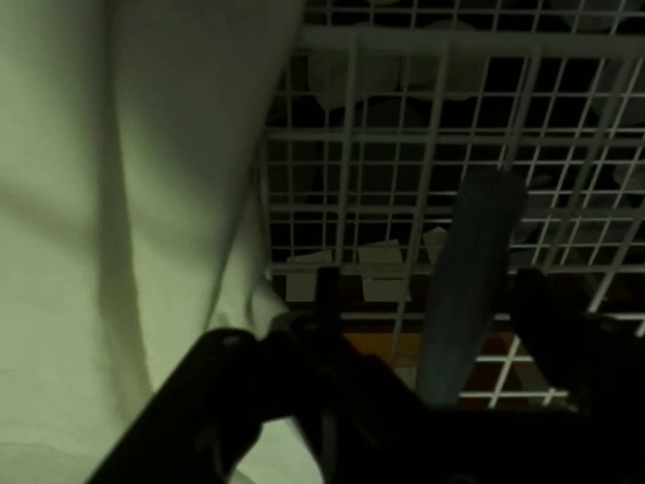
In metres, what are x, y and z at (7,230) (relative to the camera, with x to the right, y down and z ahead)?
(-0.090, -0.003, 0.144)

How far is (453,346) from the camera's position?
0.16 m

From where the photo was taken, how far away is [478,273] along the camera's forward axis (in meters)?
0.15

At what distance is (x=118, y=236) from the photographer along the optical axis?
15.0 centimetres

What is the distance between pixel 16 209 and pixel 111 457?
0.09 m

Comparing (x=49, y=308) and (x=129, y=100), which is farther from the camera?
(x=49, y=308)

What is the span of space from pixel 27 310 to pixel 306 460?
132 mm

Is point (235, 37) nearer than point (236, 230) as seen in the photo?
Yes

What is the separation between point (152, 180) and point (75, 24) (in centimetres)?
4.1

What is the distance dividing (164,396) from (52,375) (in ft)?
0.32

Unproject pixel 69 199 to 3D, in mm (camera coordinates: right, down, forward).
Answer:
(-69, -12, 138)

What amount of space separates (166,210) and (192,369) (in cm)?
5.7

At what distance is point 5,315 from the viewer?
0.16 meters

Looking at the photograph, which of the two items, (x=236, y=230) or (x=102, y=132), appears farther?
(x=236, y=230)

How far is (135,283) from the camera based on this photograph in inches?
6.37

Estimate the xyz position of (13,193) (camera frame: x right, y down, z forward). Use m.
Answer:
(-0.084, -0.013, 0.138)

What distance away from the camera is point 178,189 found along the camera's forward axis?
14.1 centimetres

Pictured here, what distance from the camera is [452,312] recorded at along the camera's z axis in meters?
0.16

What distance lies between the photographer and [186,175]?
0.14 meters

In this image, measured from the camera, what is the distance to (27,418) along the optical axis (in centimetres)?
18.5

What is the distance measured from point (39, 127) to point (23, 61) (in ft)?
0.05
